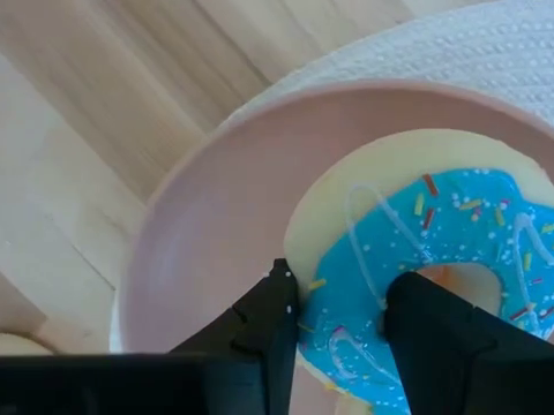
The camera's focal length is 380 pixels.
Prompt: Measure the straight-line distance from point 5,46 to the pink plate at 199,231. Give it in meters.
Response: Roughly 0.116 meters.

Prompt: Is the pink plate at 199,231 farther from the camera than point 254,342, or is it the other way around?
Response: The pink plate at 199,231 is further.

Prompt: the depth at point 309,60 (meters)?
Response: The camera is 0.140 meters from point 309,60.

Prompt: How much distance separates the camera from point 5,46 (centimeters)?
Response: About 16.6 centimeters from the camera.

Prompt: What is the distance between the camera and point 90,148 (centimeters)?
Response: That's 16.9 centimeters.

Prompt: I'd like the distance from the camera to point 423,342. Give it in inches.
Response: Its depth is about 2.9 inches.

